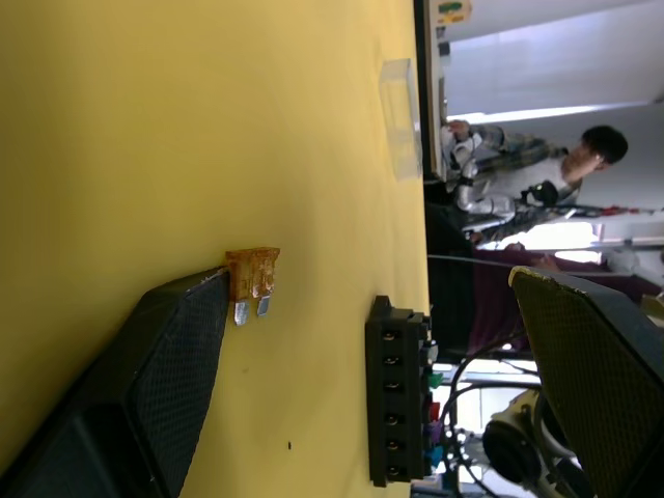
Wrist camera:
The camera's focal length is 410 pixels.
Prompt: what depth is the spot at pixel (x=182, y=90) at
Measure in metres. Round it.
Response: 0.08 metres.

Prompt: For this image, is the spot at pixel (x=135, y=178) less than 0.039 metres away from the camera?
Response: No.

